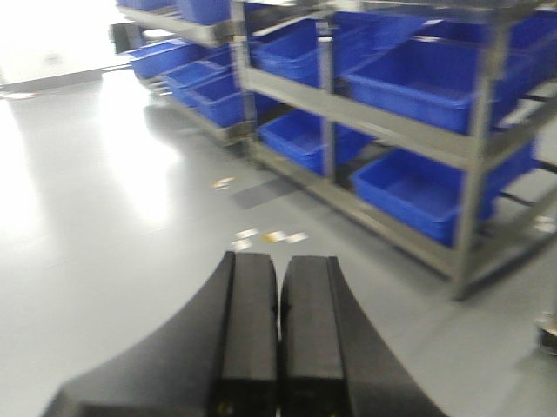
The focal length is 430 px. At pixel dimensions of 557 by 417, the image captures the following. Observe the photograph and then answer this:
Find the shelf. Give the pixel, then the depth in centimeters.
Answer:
(400,130), 141.4 centimeters

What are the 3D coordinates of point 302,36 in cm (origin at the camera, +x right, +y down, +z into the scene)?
(16.1, -72.5, 204.8)

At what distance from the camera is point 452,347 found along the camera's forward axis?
1.300 meters

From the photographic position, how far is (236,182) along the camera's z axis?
228.6cm

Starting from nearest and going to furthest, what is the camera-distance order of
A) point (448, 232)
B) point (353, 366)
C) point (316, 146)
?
point (353, 366), point (448, 232), point (316, 146)

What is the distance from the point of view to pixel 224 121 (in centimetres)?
241.6

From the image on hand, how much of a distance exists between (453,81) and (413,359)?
942 millimetres

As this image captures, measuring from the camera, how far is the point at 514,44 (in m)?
1.610

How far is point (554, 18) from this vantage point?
4.926 ft

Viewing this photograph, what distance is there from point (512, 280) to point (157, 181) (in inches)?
67.99

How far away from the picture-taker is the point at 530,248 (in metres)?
1.664

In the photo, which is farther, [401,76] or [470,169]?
[401,76]

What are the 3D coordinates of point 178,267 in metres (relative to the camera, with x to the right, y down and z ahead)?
(-0.352, 0.306, 1.699)

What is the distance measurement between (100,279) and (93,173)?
100.7 centimetres

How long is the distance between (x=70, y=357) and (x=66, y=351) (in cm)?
3.4

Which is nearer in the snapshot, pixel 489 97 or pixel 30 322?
pixel 489 97

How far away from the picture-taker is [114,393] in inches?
2.47

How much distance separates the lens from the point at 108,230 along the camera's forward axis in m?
1.961
